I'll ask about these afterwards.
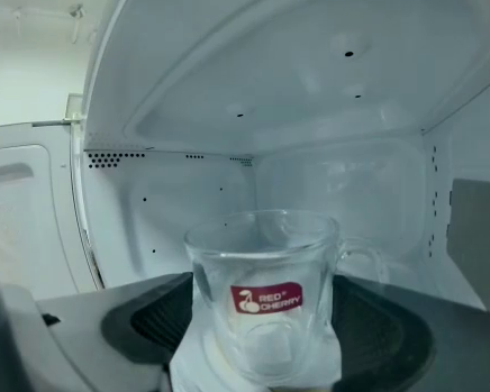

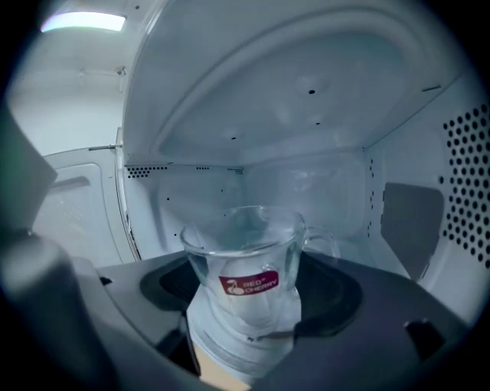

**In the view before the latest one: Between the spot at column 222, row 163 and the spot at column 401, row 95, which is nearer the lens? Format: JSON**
{"answer": "spot at column 401, row 95"}

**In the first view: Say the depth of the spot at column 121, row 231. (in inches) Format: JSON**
{"answer_in": 6.2}

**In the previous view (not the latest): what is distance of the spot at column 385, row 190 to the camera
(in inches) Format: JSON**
{"answer_in": 7.2}

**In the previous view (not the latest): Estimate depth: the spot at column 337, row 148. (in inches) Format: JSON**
{"answer_in": 8.5}

